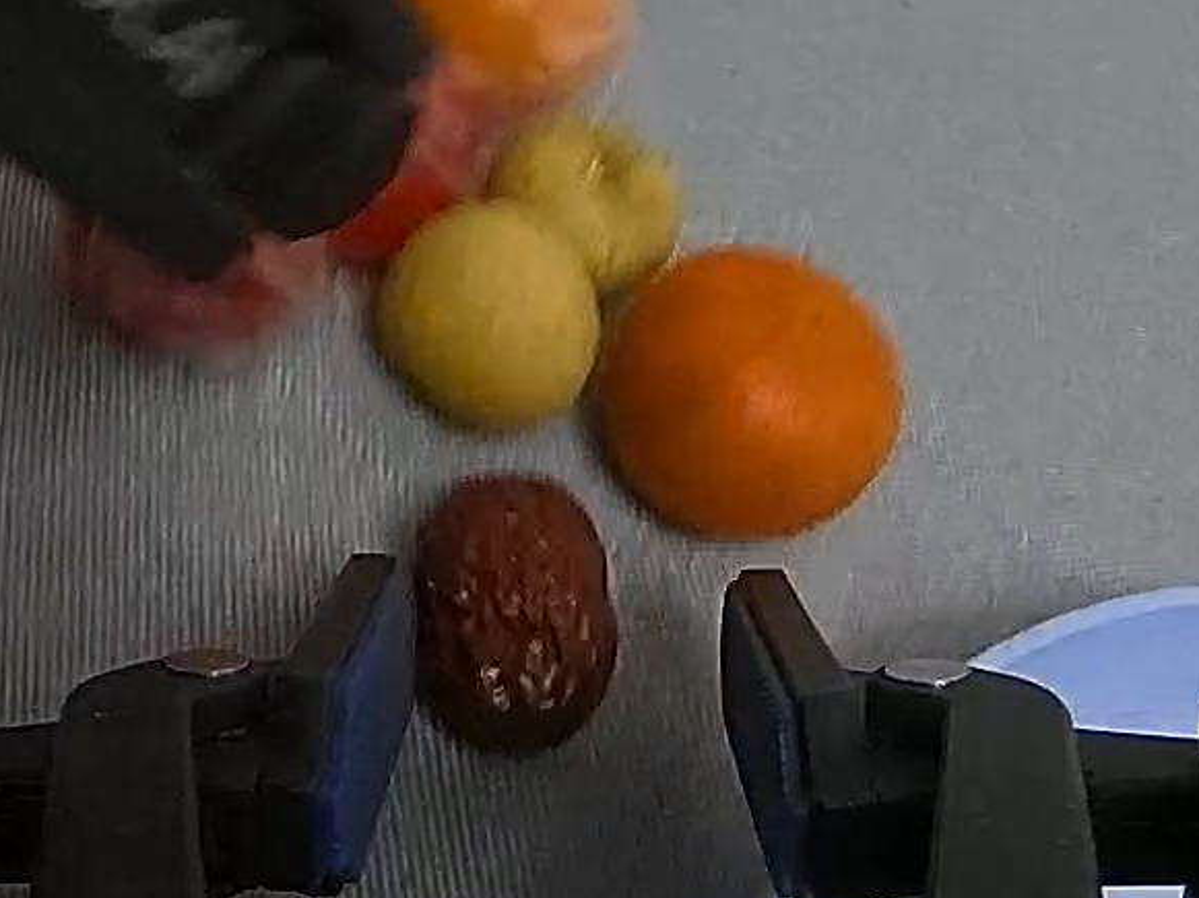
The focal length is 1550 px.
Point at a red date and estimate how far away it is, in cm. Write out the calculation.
Pixel: (516, 614)
Opposite edges: (510, 471), (522, 756)
Span in pixels = sqrt((522 - 510)^2 + (756 - 471)^2) = 285 px
Physical span: about 3.2 cm
Depth = focal length * physical span / span in pixels = 1550 * 3.2 / 285 = 17.4 cm
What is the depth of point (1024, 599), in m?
0.211
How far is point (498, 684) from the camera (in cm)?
16.3
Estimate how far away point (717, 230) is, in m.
0.241
